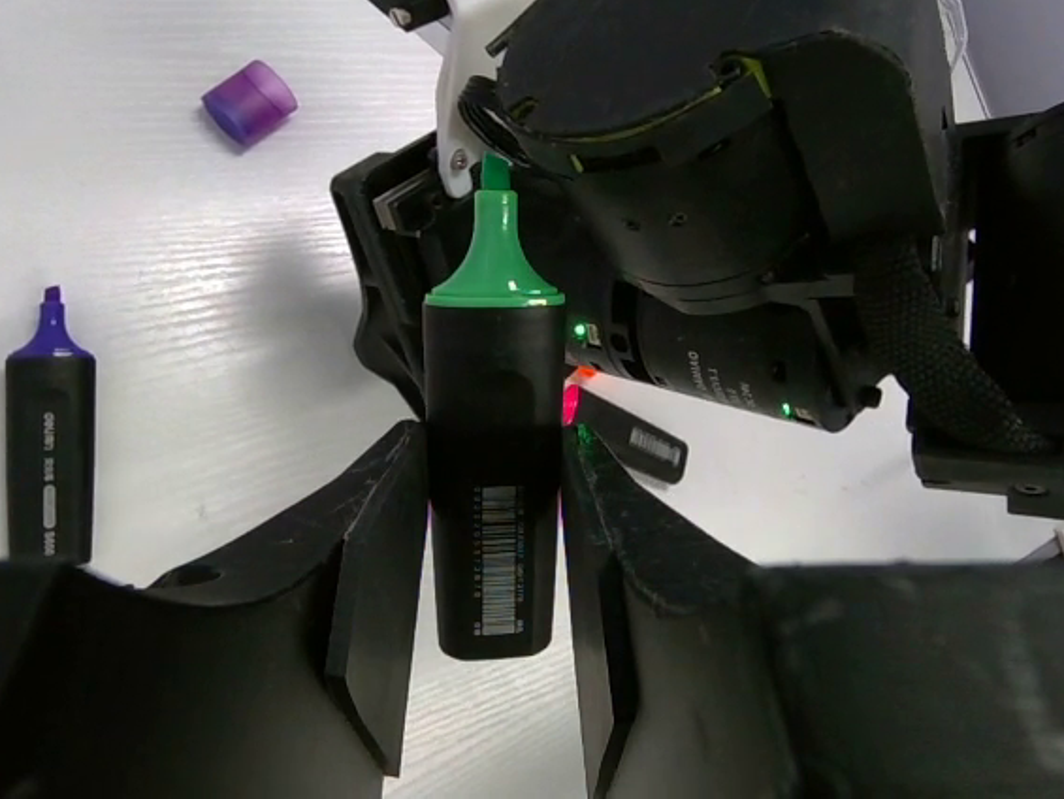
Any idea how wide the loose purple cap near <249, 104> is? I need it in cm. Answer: Approximately 3.5 centimetres.
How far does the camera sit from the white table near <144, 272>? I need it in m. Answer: Somewhere near 0.287 metres.
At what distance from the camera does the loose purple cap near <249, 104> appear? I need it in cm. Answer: Depth: 31.0 centimetres.
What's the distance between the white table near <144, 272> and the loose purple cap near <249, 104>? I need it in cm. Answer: Around 8.4 centimetres, point to point.
